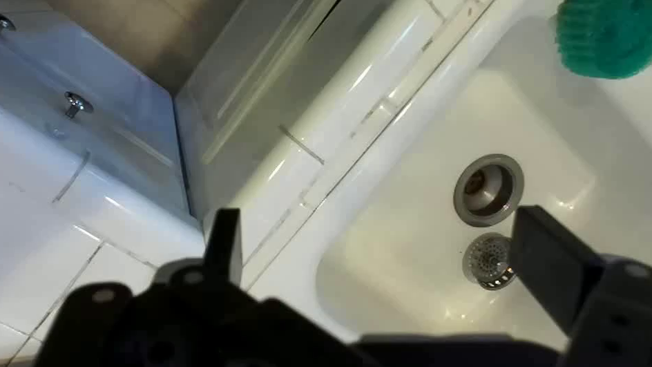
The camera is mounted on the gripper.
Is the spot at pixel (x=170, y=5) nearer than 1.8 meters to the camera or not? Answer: Yes.
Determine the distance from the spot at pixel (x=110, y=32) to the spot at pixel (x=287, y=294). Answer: 0.980 meters.
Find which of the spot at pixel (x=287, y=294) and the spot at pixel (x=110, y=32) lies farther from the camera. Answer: The spot at pixel (x=110, y=32).
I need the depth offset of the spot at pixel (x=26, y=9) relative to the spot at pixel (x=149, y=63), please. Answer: -0.463 meters.
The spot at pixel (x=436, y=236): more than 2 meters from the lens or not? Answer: No.
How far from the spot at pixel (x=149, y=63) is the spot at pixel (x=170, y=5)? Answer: 0.155 meters.
